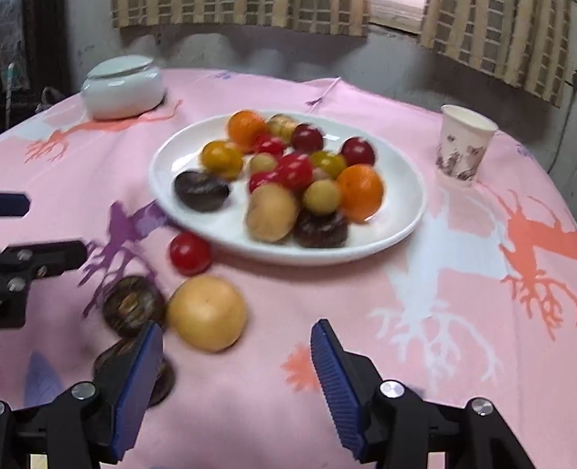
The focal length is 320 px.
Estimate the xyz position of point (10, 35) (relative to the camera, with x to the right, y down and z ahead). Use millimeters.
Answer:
(-1227, -968, 854)

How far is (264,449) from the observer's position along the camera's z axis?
0.453 feet

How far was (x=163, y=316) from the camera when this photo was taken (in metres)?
0.17

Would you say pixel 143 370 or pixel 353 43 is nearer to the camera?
pixel 143 370

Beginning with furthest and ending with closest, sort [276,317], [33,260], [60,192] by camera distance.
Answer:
[60,192] > [276,317] > [33,260]

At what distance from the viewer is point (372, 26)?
812mm

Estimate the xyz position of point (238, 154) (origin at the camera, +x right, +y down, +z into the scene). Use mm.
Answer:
(-45, -75, 292)

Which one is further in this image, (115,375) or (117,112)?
(117,112)

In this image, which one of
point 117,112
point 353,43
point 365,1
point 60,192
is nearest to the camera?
point 60,192

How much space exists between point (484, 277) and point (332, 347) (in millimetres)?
206

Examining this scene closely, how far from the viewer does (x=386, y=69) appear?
88.2 cm

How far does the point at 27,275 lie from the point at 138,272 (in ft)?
0.34

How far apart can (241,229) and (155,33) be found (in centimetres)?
115.9

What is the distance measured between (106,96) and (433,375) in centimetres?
51.1

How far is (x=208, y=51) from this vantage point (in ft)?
3.27

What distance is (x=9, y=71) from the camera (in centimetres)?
95.7

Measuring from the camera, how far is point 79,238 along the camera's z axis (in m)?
0.23

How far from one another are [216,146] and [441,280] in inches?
8.91

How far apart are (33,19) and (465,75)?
161.4cm

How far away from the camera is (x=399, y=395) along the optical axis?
7.3 centimetres

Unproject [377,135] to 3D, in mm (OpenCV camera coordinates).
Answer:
(125, -134, 417)

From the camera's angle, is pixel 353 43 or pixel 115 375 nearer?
pixel 115 375

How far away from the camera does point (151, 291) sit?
0.18 metres
